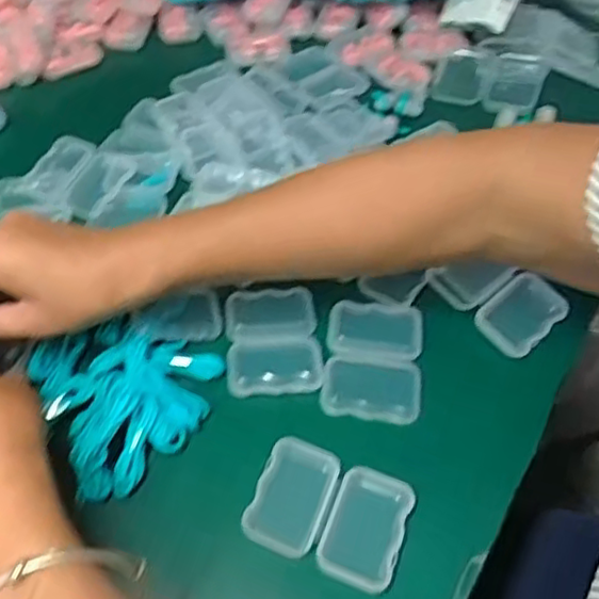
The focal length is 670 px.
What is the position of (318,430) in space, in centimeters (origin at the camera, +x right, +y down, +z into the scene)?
(1.0, 7.5, 39.5)

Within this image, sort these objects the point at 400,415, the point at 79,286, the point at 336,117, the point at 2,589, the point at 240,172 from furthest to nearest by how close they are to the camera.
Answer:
the point at 336,117 > the point at 240,172 > the point at 400,415 > the point at 79,286 > the point at 2,589

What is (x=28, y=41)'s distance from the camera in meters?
0.57

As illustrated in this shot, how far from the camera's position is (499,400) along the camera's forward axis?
0.40 meters

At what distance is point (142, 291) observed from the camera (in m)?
0.35

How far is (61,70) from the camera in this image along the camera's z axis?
582mm

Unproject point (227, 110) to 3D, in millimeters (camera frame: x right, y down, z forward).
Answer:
(-57, -150, 524)

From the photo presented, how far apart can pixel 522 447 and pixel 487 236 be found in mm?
119

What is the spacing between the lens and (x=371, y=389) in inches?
15.46

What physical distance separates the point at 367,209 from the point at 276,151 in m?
0.18

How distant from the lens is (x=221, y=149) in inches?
20.10

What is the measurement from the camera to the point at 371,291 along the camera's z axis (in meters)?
0.43

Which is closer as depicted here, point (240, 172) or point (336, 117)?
point (240, 172)

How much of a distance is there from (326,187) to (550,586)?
1.249 ft

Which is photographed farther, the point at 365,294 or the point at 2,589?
the point at 365,294

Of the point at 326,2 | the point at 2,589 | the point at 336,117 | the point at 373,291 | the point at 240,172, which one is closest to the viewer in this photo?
the point at 2,589

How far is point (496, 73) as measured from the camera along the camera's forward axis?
579 mm

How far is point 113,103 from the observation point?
2.003 feet

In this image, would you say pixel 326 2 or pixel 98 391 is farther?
pixel 326 2

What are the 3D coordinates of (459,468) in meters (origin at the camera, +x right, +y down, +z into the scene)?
(0.086, 0.091, 0.378)

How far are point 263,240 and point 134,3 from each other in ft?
1.28

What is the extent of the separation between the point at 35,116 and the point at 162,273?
0.33m

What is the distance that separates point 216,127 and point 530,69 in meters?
0.27
